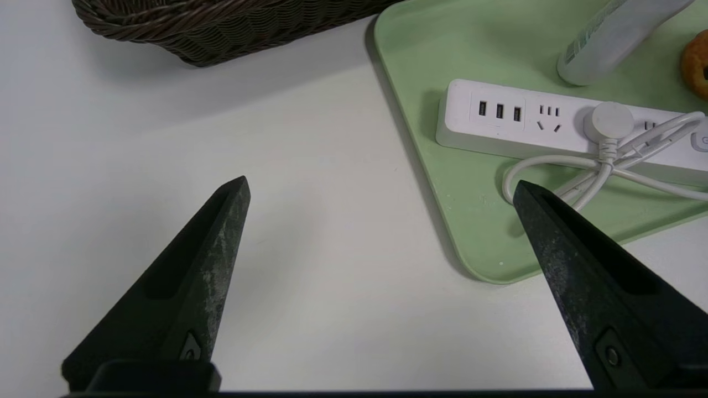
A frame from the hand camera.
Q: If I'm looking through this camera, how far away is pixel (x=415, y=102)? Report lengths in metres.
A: 0.320 metres.
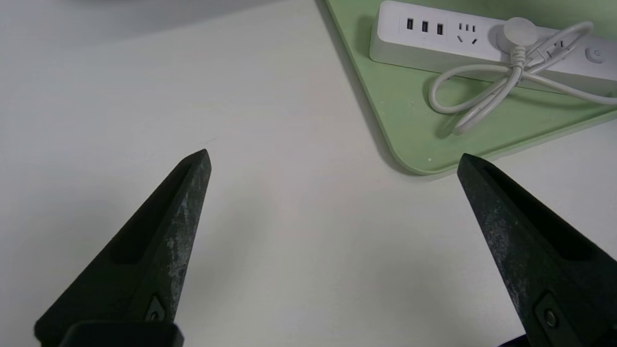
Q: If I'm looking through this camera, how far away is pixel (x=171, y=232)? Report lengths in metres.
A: 0.088 metres.
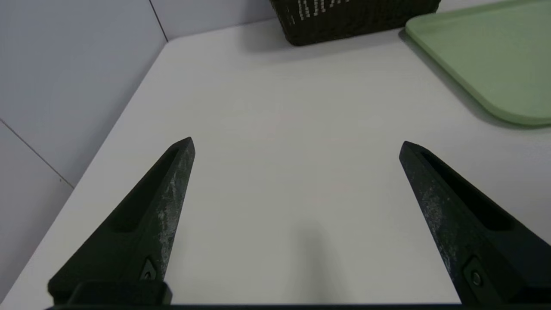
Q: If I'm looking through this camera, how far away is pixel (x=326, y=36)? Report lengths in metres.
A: 0.436 metres.
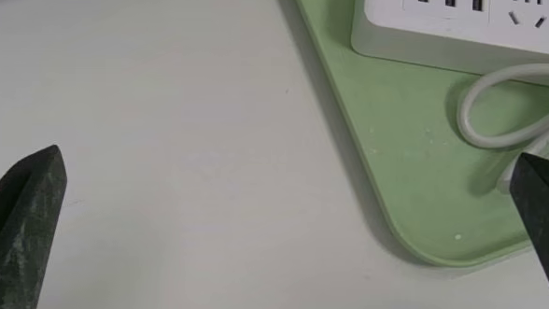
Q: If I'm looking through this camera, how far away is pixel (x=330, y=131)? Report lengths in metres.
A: 0.321 metres.
